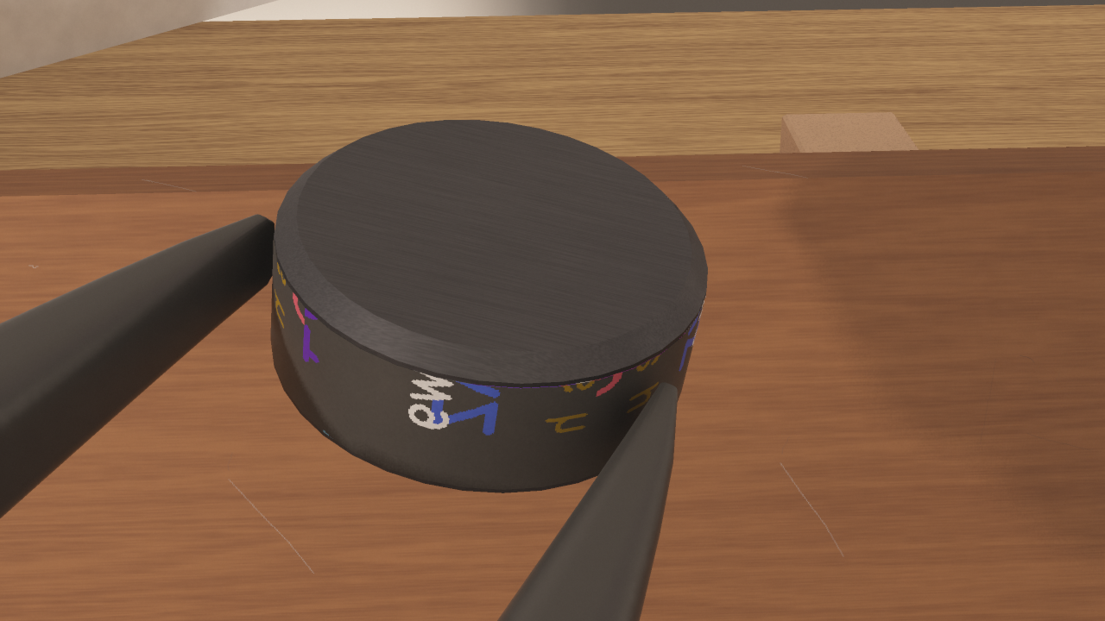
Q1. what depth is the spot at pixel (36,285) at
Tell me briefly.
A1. The camera is 0.449 metres from the spot at pixel (36,285).

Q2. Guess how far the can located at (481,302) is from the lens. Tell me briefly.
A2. I'd estimate 0.270 metres.

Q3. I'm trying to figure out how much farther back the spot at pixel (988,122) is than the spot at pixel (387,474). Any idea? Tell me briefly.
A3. by 2.996 metres

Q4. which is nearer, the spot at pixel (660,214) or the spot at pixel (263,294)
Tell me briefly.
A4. The spot at pixel (660,214), I think.

